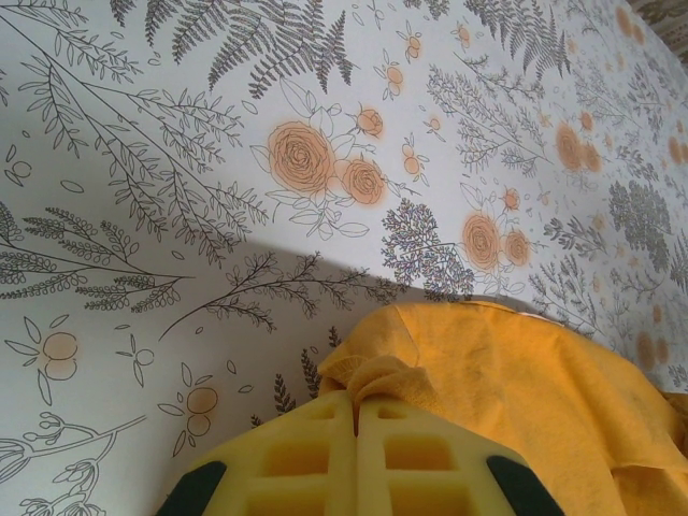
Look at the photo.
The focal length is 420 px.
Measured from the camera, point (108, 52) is 17.7 cm away.
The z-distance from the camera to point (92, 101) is 17.1 cm.
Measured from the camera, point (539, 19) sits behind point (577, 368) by 11.0 cm.
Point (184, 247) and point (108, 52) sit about 8.9 cm from each other.
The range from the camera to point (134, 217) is 17.3 cm.
